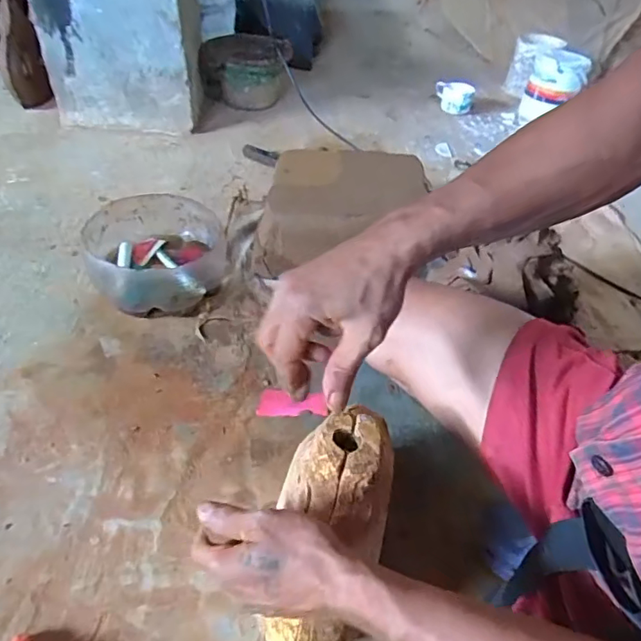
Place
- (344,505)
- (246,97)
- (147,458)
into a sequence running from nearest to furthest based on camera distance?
(344,505) → (147,458) → (246,97)

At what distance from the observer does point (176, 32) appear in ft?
4.035

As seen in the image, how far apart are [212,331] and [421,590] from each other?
65.8 cm

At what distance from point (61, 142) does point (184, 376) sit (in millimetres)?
871

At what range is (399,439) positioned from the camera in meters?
0.779

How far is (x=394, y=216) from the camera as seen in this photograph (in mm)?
385

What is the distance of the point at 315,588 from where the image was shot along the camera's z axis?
0.341 metres

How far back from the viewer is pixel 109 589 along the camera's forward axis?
1.963 ft

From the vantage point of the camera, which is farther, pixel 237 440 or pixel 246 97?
pixel 246 97

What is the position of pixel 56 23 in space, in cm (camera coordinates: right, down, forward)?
(-64.0, -72.1, 123.2)

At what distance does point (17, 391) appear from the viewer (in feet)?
2.528

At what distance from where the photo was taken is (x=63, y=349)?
33.03 inches

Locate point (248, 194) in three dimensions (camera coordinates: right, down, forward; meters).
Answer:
(-0.173, -0.304, 1.224)

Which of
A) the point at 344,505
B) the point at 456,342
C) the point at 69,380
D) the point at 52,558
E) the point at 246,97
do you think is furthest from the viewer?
the point at 246,97

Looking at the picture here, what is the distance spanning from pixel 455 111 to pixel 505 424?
55.81 inches

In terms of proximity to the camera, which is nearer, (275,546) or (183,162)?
(275,546)

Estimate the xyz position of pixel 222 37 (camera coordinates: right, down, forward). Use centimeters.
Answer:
(-31.1, -89.7, 161.1)

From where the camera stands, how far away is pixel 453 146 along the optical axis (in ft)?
4.879

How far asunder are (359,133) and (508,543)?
121.3 centimetres

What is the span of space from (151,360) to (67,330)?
0.537ft

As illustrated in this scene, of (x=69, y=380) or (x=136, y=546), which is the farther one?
(x=69, y=380)

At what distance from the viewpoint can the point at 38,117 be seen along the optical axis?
139.1 centimetres

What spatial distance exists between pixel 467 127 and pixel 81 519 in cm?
149.8
